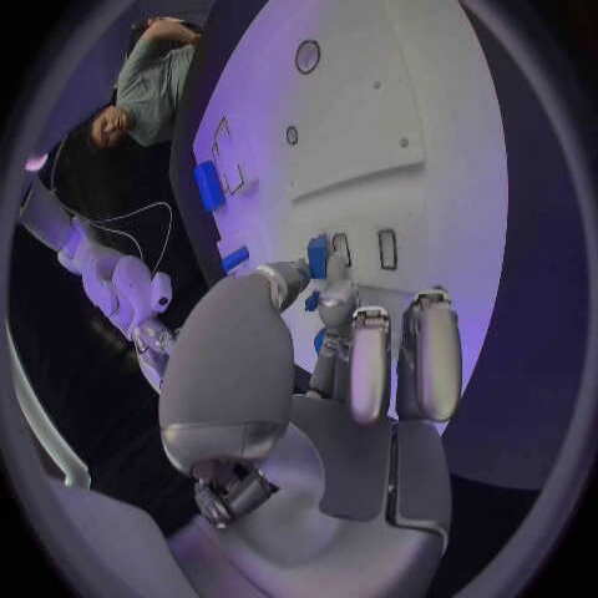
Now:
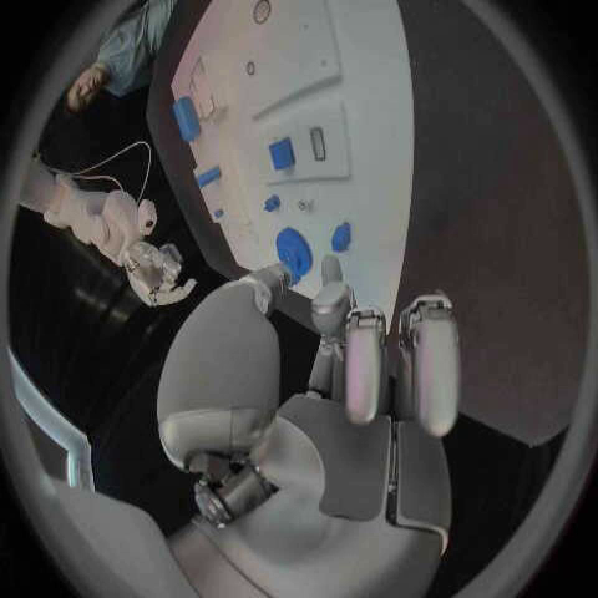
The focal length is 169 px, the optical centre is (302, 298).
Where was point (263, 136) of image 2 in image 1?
[307, 225]
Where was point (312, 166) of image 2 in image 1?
[373, 272]
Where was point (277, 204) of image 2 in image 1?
[320, 304]
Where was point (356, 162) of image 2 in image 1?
[429, 272]
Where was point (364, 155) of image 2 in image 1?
[440, 264]
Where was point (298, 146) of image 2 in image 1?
[355, 245]
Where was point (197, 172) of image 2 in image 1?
[221, 249]
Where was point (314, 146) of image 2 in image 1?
[379, 249]
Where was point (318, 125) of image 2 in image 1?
[386, 224]
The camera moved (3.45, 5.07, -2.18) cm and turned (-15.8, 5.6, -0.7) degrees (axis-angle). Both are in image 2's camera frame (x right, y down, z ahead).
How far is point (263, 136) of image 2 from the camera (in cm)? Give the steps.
Match in image 1: (307, 225)
Lens distortion: too large to triangulate
Estimated depth: about 15.0 cm
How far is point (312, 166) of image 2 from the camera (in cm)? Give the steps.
Match in image 1: (373, 272)
Lens distortion: too large to triangulate
Estimated depth: about 14.1 cm
